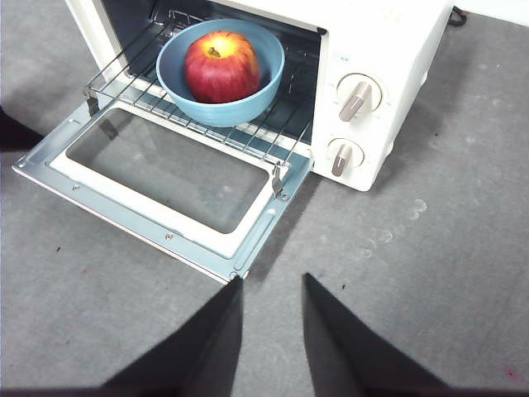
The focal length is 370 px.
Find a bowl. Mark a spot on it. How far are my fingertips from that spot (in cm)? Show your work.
Where the fingertips would meet: pixel (274, 286), depth ≈ 12.3 cm
Bowl: pixel (237, 112), depth ≈ 33.6 cm
Forward = object depth - fingertip depth = 33.6 - 12.3 = 21.3 cm
Right of the fingertips ≈ -3.1 cm
Down from the fingertips ≈ -10.7 cm
Distance = √(forward² + right² + down²) = √(21.3² + (-3.1)² + (-10.7)²) = 24.0 cm
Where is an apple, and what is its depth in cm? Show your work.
Position in the image: (221, 68)
Edge pixels: (184, 72), (256, 60)
Size in the image = √((256 - 184)² + (72 - 60)²) = 73 px
Physical size ≈ 6.8 cm
Depth = focal length · physical size / size in the image = 370 · 6.8 / 73 = 34.5 cm
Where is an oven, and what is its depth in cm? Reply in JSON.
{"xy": [201, 190], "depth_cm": 43.7}
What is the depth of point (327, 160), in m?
0.39
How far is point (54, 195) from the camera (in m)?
0.44
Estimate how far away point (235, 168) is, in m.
0.45
